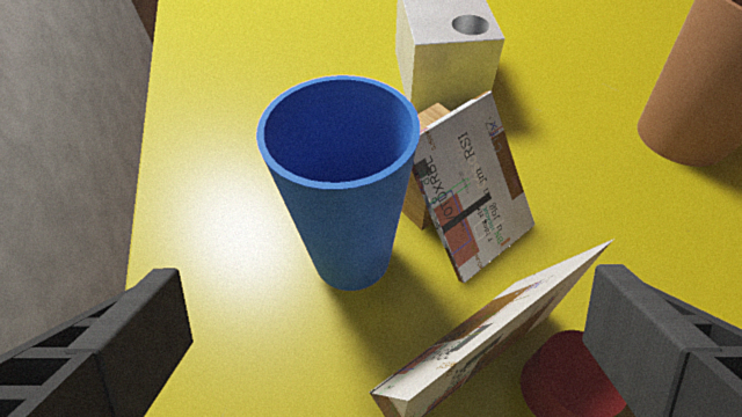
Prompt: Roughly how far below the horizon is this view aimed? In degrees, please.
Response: 54°

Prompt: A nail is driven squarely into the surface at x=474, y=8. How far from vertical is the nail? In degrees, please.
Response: 0°

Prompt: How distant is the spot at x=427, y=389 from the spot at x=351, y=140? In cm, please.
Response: 13 cm

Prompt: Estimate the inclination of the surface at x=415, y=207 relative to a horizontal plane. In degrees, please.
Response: 90°

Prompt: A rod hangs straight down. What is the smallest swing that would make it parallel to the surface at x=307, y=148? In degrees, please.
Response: 6°

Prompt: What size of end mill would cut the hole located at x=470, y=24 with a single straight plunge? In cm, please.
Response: 3 cm

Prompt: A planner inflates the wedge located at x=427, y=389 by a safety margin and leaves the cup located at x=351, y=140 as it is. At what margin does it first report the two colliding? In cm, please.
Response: 5 cm

